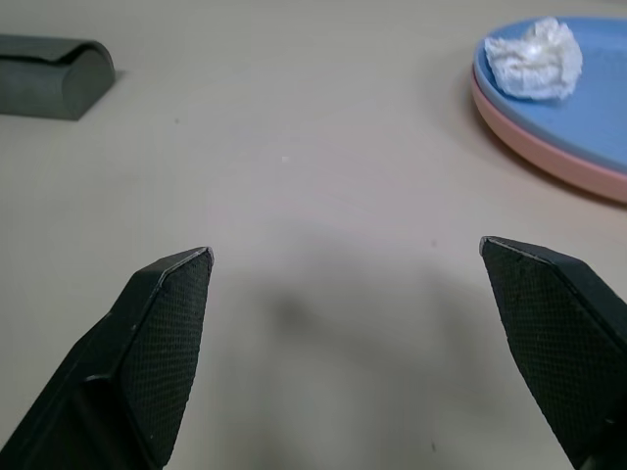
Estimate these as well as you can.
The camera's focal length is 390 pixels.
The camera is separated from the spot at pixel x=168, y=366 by 0.072 m.
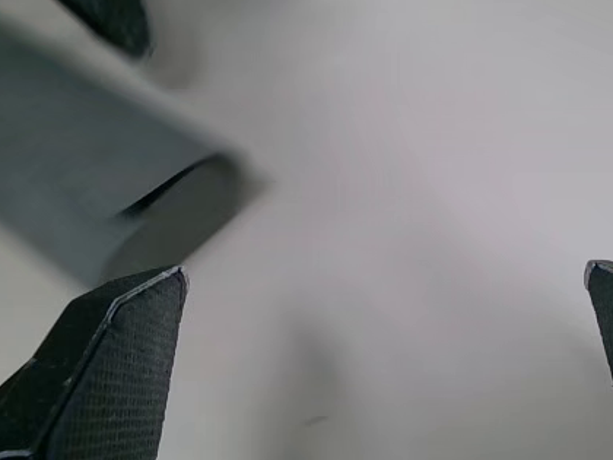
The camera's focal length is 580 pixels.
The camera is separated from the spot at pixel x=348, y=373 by 0.168 m.
